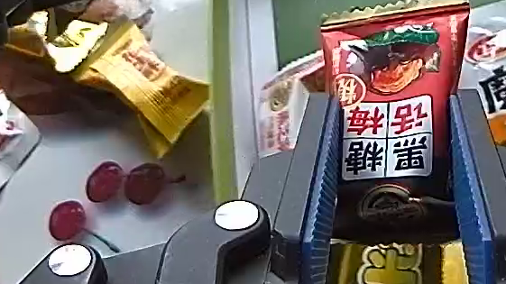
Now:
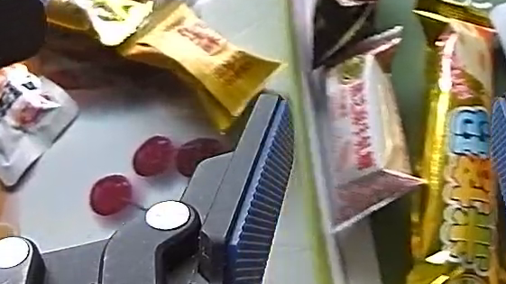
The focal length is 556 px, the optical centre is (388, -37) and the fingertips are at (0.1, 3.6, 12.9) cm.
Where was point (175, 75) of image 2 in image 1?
[120, 102]
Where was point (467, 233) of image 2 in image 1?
[385, 276]
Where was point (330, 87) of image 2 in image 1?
[262, 114]
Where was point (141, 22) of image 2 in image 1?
[93, 45]
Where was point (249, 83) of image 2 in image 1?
[185, 109]
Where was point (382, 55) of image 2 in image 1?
[313, 76]
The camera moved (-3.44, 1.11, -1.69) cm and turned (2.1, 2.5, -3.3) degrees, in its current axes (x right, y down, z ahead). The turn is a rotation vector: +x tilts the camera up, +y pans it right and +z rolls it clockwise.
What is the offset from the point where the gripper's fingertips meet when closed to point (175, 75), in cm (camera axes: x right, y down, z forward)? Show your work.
In image 1: (120, 102)
Lens distortion: too large to triangulate
Depth by eye ≈ 23.1 cm
Right of the camera ≈ -9.5 cm
Down from the camera ≈ 5.0 cm
From the fingertips = (right, down, depth) − fingertips = (-9.5, 5.0, 23.1) − (0.1, 3.6, 12.9) = (-9.6, 1.4, 10.2) cm
If I closed now, would that point be between the fingertips? no
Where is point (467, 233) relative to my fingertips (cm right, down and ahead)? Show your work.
In image 1: (385, 276)
Lens distortion: too large to triangulate
Depth by eye ≈ 14.8 cm
Right of the camera ≈ 2.3 cm
Down from the camera ≈ 7.9 cm
From the fingertips = (right, down, depth) − fingertips = (2.3, 7.9, 14.8) − (0.1, 3.6, 12.9) = (2.2, 4.3, 1.9) cm
If I closed now, would that point be between the fingertips? no
